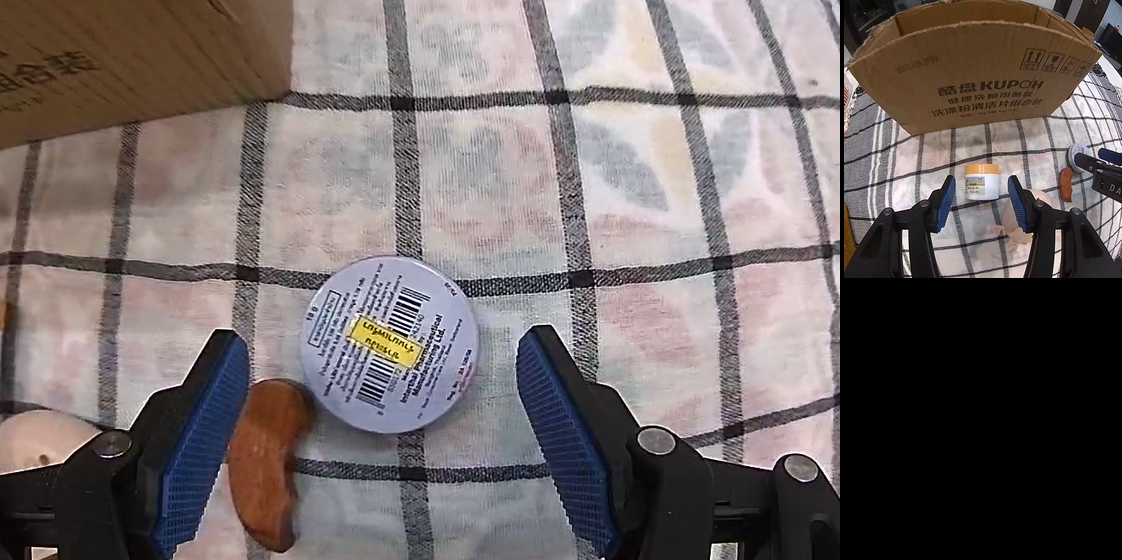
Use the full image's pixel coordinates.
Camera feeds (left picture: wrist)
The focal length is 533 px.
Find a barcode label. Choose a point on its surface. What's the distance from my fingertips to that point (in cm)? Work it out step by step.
Where the fingertips would meet: at (385, 348), depth ≈ 12.9 cm
Barcode label: at (393, 345), depth ≈ 13.9 cm
Forward = object depth - fingertip depth = 13.9 - 12.9 = 1.0 cm
Right of the fingertips ≈ 0.2 cm
Down from the fingertips ≈ 0.2 cm
Distance = sqrt(forward^2 + right^2 + down^2) = sqrt(1.0^2 + 0.2^2 + 0.2^2) = 1.0 cm
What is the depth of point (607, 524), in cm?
6.3
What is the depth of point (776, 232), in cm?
15.1
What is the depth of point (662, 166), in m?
0.161
